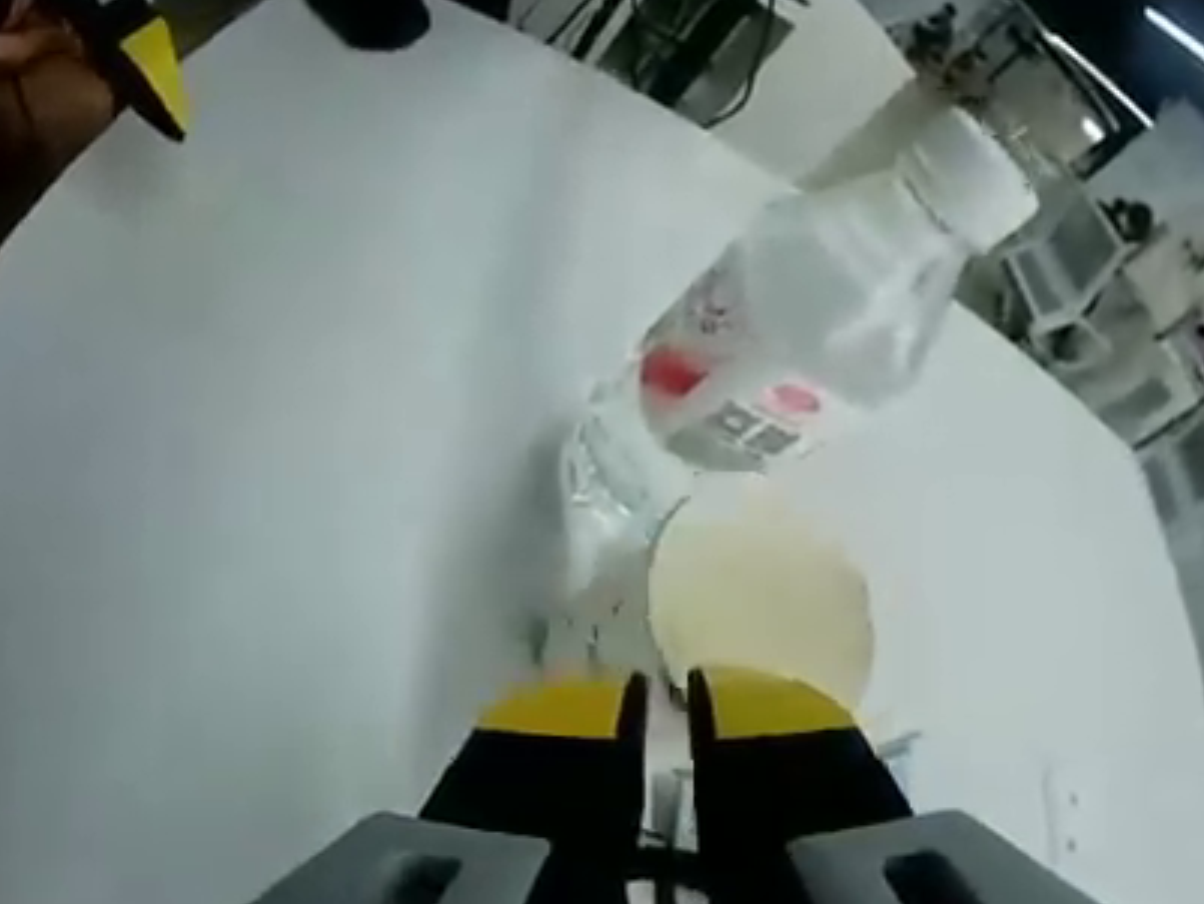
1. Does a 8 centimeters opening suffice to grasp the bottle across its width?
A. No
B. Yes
B
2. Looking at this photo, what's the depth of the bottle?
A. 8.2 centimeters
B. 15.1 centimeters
B
